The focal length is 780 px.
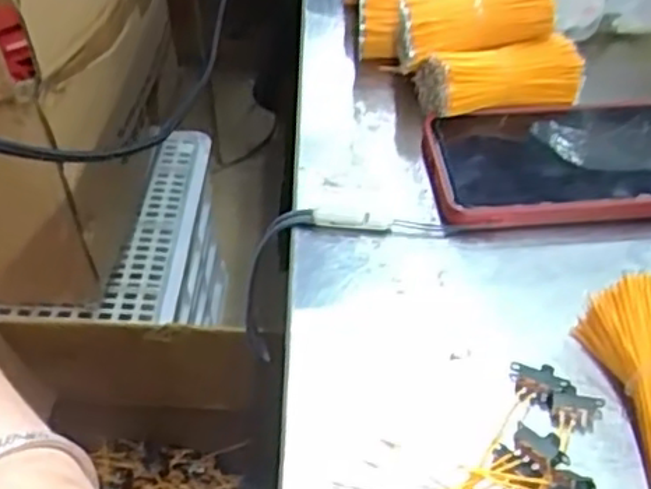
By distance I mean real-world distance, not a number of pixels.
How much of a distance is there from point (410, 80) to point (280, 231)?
125mm

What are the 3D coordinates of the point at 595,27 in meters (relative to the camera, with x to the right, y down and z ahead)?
(0.165, -0.132, 0.478)

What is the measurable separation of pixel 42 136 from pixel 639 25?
51.4cm

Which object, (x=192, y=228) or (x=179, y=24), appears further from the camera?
(x=179, y=24)

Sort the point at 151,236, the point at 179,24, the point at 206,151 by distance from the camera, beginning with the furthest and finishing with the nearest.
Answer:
1. the point at 179,24
2. the point at 206,151
3. the point at 151,236

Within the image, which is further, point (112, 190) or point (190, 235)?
point (190, 235)

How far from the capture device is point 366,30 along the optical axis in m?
0.459

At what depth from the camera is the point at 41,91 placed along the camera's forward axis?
2.249ft

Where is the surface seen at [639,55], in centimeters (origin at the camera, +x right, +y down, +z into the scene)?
(19.7, -11.9, 49.5)

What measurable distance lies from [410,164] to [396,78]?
0.065 m

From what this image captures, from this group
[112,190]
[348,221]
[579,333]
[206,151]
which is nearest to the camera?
[579,333]

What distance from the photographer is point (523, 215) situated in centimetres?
36.7

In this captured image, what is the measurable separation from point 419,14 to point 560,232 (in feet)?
0.456

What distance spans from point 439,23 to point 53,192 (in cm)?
46.7

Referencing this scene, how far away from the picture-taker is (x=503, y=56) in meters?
0.420

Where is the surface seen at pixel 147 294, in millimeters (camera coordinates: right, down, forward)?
(-210, 58, 919)

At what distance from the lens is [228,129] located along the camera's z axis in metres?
1.781

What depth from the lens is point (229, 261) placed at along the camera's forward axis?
1327 millimetres

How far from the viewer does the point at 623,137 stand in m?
0.521

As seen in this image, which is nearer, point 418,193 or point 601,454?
point 601,454

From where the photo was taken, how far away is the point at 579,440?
0.297 meters

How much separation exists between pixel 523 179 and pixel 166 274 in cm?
63.2

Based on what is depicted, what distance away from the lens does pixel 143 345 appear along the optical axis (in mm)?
780
